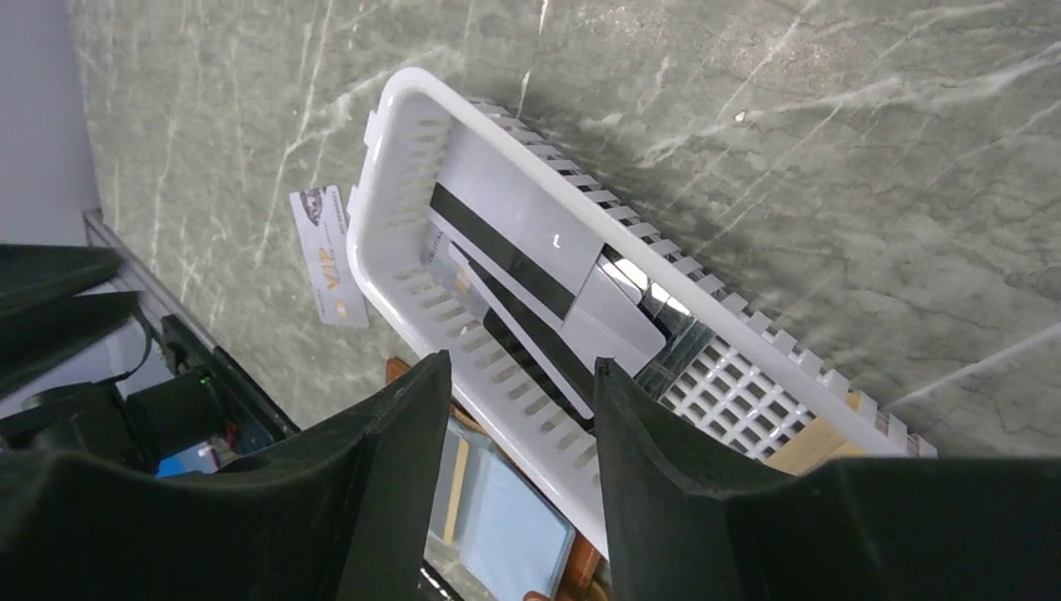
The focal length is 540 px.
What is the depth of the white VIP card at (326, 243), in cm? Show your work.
True size ≈ 8.5 cm
Endpoints: (313, 189), (347, 325)
Size in the image = sqrt((347 - 313)^2 + (325 - 189)^2) = 140 px
Distance = focal length * true size / size in the image = 540 * 8.5 / 140 = 32.8 cm
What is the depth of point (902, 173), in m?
0.149
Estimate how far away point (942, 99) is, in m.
0.140
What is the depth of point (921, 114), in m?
0.143
